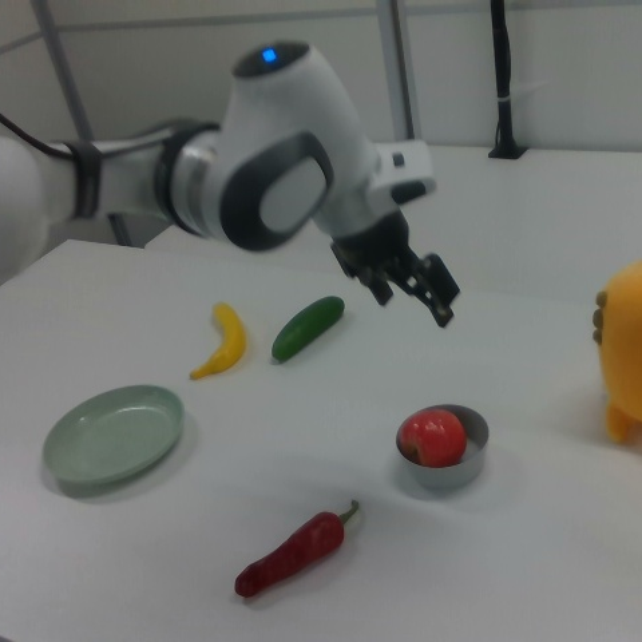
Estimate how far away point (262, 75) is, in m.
0.648
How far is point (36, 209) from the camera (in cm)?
53.2
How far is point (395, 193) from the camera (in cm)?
74.9
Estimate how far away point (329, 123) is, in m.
0.686
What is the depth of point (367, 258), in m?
0.800
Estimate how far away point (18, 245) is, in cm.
52.1
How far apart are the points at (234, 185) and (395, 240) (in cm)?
20.3
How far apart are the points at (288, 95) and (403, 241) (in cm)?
20.6
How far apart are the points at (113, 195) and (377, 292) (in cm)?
33.1
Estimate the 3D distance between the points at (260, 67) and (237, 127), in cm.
5.1
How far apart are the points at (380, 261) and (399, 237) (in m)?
0.030
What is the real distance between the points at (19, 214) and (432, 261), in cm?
40.0
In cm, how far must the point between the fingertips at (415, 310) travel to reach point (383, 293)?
4.5
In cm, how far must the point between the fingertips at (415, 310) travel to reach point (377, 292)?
4.9
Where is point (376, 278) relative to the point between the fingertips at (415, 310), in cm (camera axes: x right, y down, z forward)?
-4.4, -3.6, 0.4
